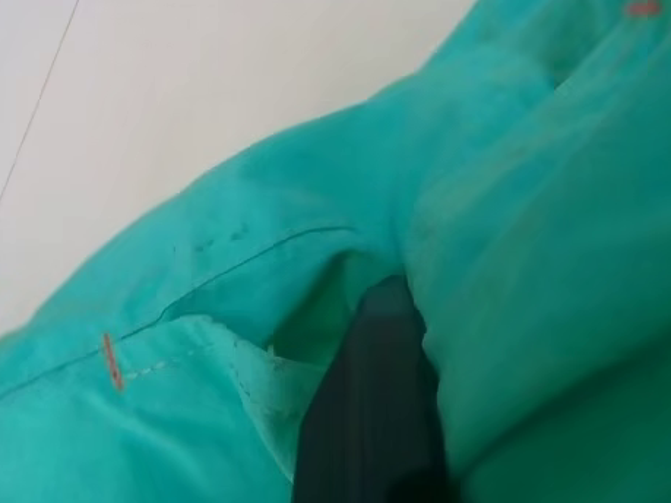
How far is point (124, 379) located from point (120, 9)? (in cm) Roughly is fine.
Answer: roughly 20 centimeters
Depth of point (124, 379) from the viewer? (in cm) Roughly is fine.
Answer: 11 centimeters from the camera.
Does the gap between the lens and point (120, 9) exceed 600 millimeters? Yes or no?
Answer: no
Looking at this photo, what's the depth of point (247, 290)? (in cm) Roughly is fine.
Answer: The camera is 10 centimeters from point (247, 290).
